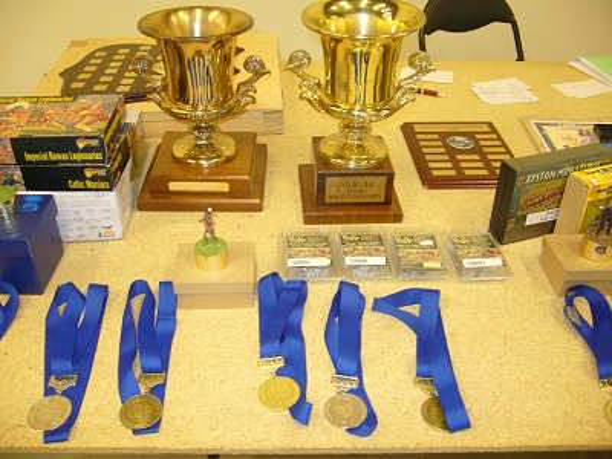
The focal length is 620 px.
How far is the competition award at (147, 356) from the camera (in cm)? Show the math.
Edges: (161, 281), (139, 434)
Real size ~ 20.0 cm
Size in pixels = sqrt((161 - 139)**2 + (434 - 281)**2) = 155 px
Distance from the camera = focal length * real size / size in pixels = 620 * 20.0 / 155 = 80.0 cm
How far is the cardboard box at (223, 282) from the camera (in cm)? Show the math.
Edges: (172, 277), (255, 277)
Real size ~ 12.7 cm
Size in pixels = 255 - 172 = 83 px
Distance from the camera = focal length * real size / size in pixels = 620 * 12.7 / 83 = 94.9 cm
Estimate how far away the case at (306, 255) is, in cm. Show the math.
Edges: (281, 253), (334, 253)
Real size ~ 8.6 cm
Size in pixels = 334 - 281 = 53 px
Distance from the camera = focal length * real size / size in pixels = 620 * 8.6 / 53 = 100.6 cm
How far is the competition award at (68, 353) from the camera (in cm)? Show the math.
Edges: (79, 289), (45, 443)
Real size ~ 20.2 cm
Size in pixels = sqrt((79 - 45)**2 + (443 - 289)**2) = 158 px
Distance from the camera = focal length * real size / size in pixels = 620 * 20.2 / 158 = 79.3 cm
